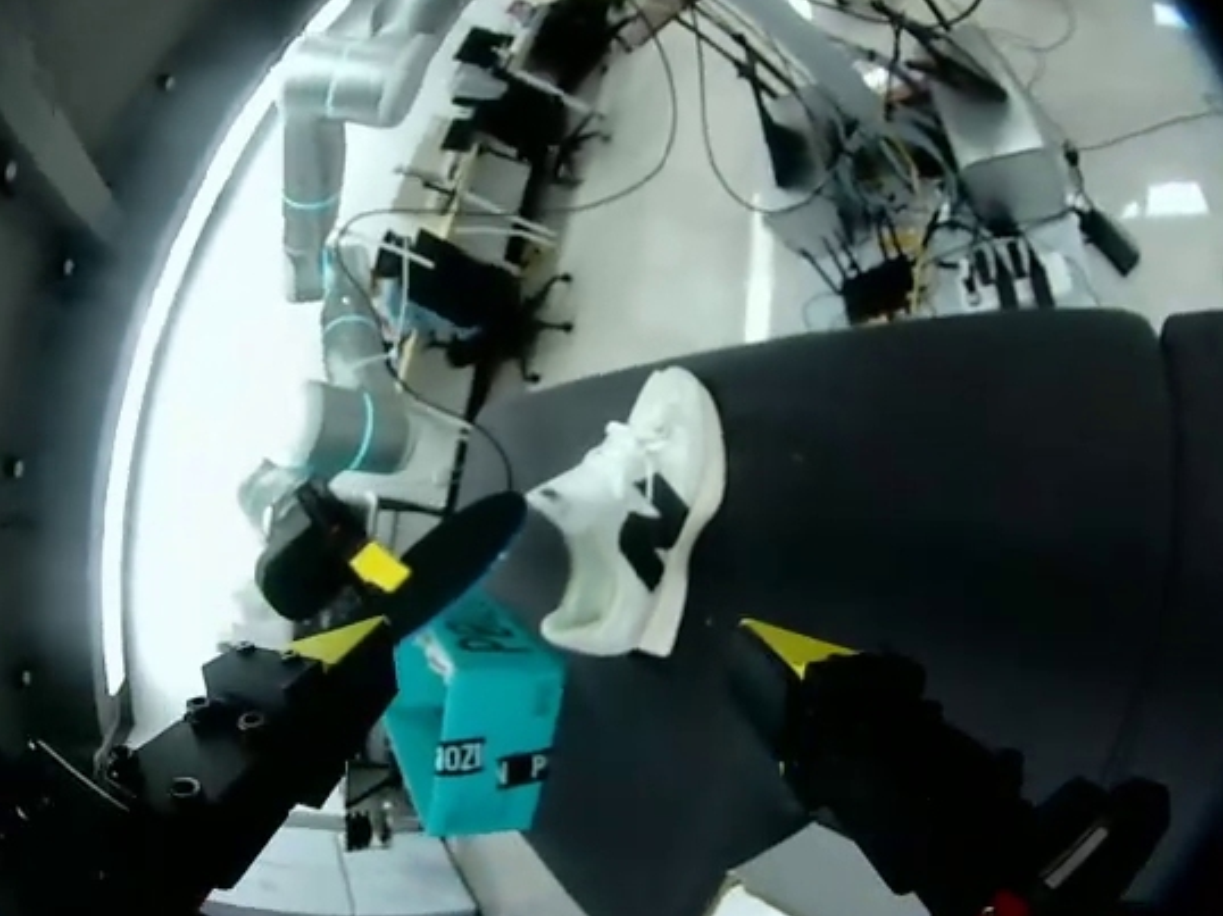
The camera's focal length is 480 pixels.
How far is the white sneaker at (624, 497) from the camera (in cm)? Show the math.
Real size ≈ 28.2 cm
Edge pixels: (575, 649), (667, 368)
Apparent size = √((667 - 575)² + (649 - 368)²) = 296 px
Depth = focal length × real size / apparent size = 480 × 28.2 / 296 = 45.7 cm
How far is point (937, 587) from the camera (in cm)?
23.5
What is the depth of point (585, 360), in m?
2.329
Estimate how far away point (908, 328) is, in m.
0.290
